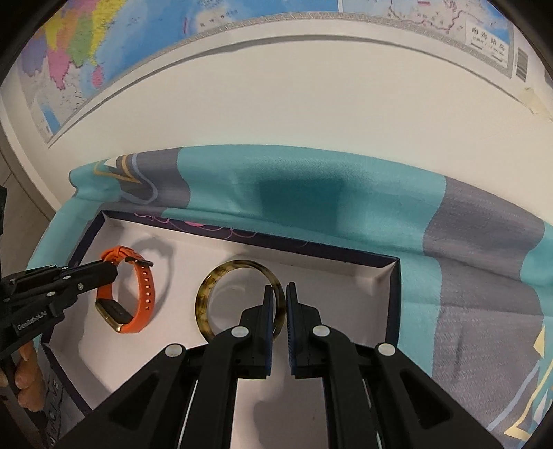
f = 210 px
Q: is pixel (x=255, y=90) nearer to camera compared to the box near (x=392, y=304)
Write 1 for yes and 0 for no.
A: 0
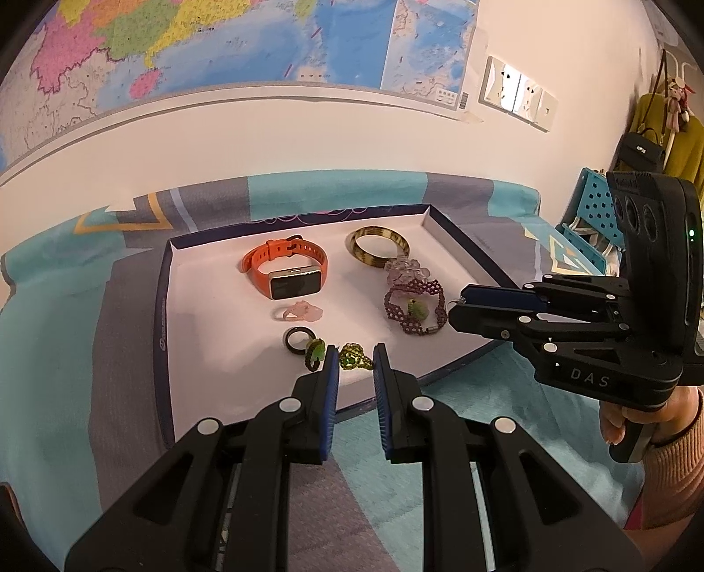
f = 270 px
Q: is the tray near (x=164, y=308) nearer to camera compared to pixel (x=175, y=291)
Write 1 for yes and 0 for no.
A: 1
